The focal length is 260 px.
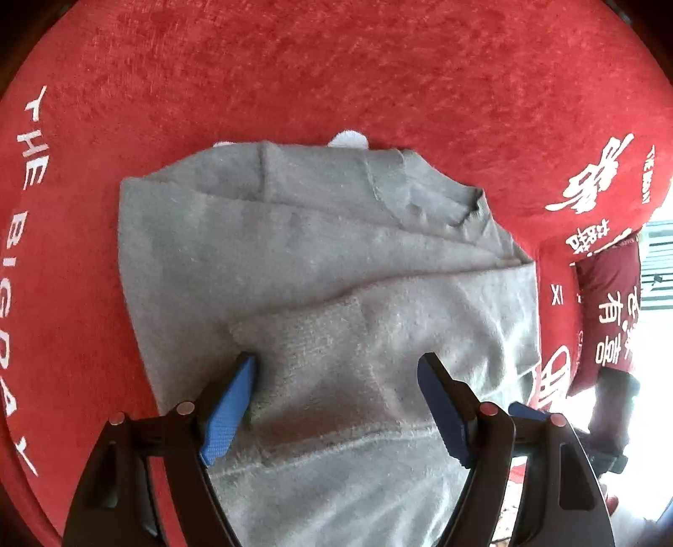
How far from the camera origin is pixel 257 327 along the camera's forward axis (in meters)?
0.135

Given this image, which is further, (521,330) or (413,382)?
(521,330)

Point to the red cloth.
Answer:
[337, 76]

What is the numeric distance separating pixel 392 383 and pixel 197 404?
0.360ft

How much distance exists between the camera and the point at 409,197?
0.213 metres

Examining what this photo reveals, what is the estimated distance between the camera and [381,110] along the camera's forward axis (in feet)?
0.547

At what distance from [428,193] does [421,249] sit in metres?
0.068

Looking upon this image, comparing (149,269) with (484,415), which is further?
(149,269)

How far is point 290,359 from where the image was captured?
133mm

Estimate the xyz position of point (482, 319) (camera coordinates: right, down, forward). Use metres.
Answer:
(0.123, 0.028, 0.199)

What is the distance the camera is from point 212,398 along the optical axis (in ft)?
0.269

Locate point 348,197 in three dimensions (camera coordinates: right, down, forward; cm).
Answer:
(0.8, -6.6, 18.7)

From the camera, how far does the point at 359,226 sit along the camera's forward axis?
0.176 m

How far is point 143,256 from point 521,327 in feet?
1.089

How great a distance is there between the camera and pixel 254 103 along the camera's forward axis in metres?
0.143

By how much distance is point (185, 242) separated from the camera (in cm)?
12.5

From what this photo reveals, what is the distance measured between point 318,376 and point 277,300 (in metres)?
0.048
